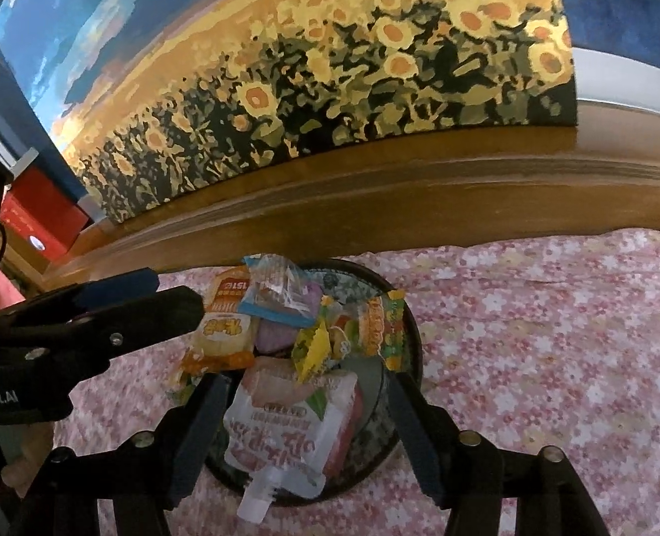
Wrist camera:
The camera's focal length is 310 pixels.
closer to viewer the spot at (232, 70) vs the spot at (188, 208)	The spot at (232, 70).
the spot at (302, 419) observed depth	0.148 metres.
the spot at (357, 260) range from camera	0.223 metres.
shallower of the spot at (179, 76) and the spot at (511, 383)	The spot at (511, 383).
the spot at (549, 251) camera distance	0.162 metres.
